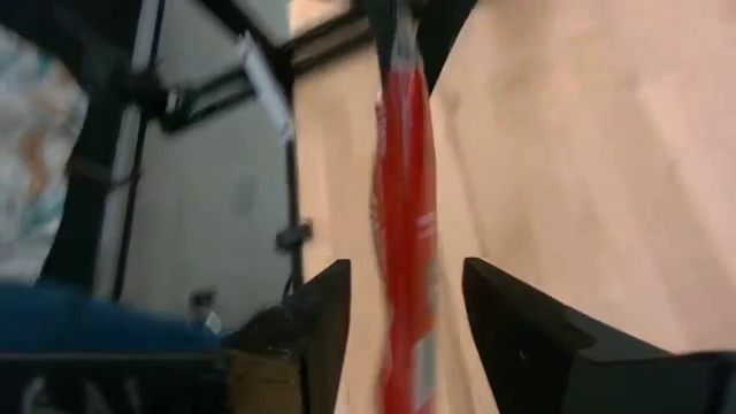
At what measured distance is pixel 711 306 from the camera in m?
0.306

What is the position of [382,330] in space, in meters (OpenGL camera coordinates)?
(0.015, -0.135, -0.418)

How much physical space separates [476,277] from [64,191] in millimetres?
2456

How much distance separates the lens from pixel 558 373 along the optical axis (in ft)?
0.203

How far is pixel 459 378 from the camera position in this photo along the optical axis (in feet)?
1.215

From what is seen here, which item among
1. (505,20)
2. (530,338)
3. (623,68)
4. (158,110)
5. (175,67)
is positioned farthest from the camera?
(175,67)

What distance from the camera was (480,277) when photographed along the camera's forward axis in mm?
91

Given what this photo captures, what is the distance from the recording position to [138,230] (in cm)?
202.3

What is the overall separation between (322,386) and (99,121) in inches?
107.78

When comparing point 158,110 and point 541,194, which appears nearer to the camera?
point 541,194

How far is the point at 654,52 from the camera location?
0.380 meters

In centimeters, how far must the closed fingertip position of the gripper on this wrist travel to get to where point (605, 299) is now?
31.3

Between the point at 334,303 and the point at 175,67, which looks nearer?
the point at 334,303

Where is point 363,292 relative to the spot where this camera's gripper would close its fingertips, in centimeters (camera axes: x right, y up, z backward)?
(-1.7, -7.9, -33.2)

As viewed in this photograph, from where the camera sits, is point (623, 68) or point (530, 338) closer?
point (530, 338)

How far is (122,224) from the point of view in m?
2.108

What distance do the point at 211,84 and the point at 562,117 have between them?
571mm

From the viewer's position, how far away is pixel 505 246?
1.274 feet

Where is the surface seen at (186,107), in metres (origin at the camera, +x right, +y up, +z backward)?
(-0.328, 0.184, -0.668)

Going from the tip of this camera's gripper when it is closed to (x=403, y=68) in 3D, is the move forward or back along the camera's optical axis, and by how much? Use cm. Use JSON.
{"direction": "forward", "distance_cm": 2.1}

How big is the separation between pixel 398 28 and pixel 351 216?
1.188ft

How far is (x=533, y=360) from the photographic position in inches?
2.75

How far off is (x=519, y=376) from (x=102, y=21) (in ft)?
10.527

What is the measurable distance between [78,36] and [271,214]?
71.64 inches

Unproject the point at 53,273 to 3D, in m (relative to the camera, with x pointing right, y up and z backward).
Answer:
(-1.523, -0.305, -1.782)

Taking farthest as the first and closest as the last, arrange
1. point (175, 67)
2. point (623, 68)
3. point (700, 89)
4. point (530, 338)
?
point (175, 67), point (623, 68), point (700, 89), point (530, 338)

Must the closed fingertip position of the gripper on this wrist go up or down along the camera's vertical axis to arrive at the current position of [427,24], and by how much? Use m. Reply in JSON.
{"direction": "up", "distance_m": 0.082}
